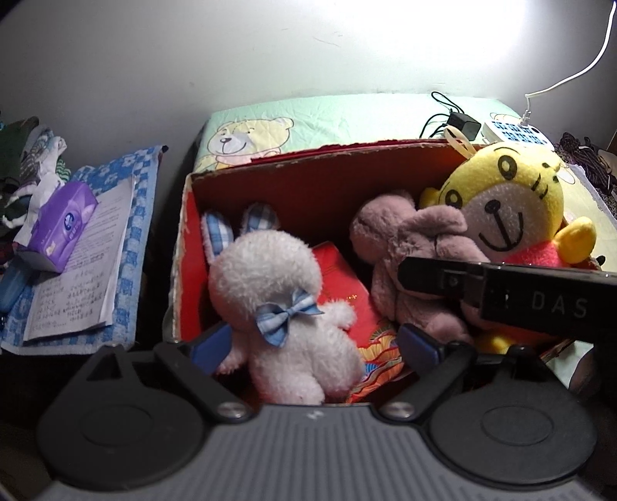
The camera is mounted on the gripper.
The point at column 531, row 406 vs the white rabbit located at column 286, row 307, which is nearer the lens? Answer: The point at column 531, row 406.
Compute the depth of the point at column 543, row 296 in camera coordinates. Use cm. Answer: 6.6cm.
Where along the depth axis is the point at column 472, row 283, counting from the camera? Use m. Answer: 0.104m.
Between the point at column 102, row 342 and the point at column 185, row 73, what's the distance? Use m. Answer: 0.514m.
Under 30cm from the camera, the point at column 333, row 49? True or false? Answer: False.
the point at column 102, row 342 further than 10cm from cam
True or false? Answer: True.
